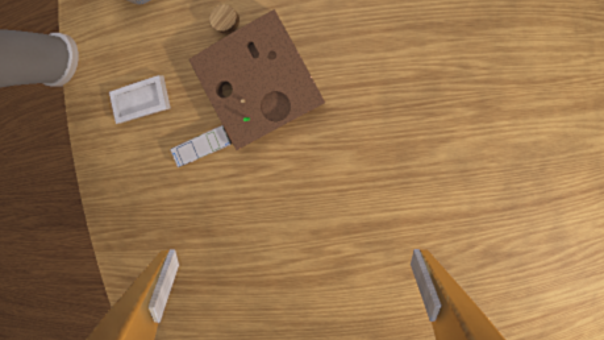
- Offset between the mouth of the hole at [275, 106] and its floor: 0.012 metres
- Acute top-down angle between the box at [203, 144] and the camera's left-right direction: 22°
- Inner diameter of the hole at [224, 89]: 0.024 metres
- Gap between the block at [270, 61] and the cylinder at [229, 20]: 0.010 metres
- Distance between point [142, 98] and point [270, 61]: 0.204 metres
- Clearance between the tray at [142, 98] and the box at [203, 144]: 0.056 metres
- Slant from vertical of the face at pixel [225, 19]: 89°
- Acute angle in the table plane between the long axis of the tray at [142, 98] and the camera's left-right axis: 13°
